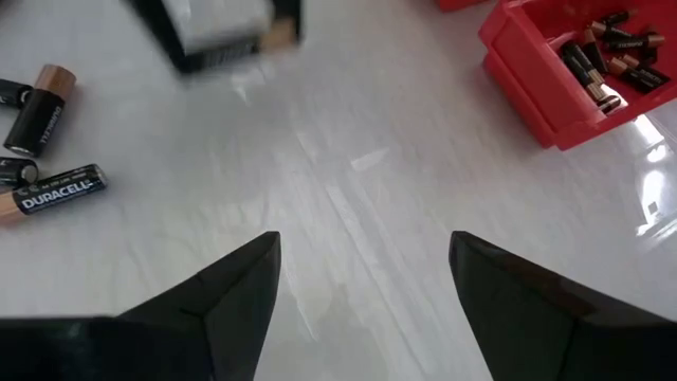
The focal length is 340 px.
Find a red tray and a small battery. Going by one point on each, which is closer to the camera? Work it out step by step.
Red tray: pixel (527, 28), depth ≈ 20.2 cm
Small battery: pixel (17, 168), depth ≈ 15.8 cm
Comparison: 15.8 < 20.2
Answer: small battery
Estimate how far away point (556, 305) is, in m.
0.063
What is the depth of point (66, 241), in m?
0.161
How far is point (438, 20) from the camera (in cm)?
26.3
